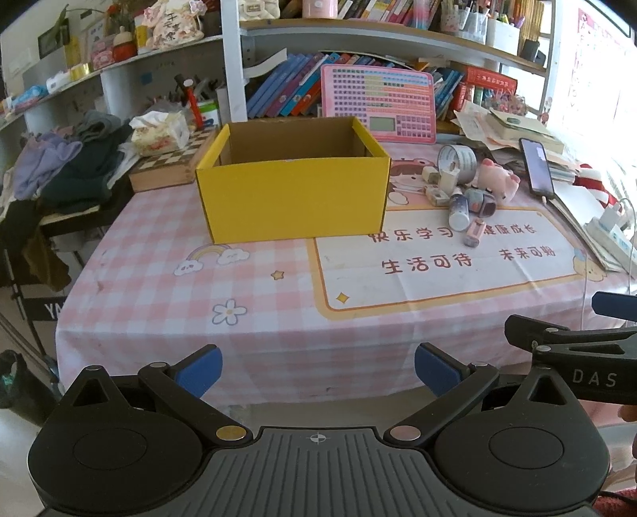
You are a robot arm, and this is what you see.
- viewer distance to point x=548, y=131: 58.5 centimetres
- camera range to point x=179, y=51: 70.9 centimetres
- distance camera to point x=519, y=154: 58.2 centimetres
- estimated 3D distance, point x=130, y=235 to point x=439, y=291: 48.1 centimetres
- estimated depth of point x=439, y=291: 34.2 centimetres
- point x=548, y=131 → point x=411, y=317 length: 76.1 centimetres
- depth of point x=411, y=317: 31.5 centimetres
